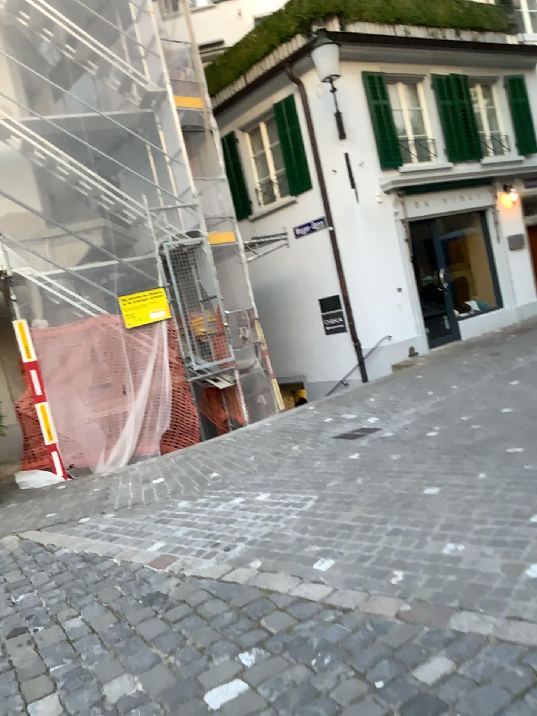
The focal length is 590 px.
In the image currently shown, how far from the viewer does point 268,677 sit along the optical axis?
2320 millimetres

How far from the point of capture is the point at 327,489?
14.5 feet

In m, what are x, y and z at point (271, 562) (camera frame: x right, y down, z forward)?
(0.02, 1.20, 3.37)

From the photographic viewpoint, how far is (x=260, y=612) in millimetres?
2840

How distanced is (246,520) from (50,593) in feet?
4.34

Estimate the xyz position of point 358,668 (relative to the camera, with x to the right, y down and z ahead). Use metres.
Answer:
(0.34, 1.21, 2.25)

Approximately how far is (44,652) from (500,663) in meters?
2.09

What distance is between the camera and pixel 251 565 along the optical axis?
339cm

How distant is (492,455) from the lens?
170 inches

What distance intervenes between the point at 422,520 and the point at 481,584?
0.83 m

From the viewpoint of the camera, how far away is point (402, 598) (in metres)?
2.67

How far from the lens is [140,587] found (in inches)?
136

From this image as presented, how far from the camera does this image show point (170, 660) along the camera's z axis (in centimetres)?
258

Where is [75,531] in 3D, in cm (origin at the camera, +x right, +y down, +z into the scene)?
(-156, 147, 482)

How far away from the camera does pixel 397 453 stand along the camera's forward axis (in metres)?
4.91
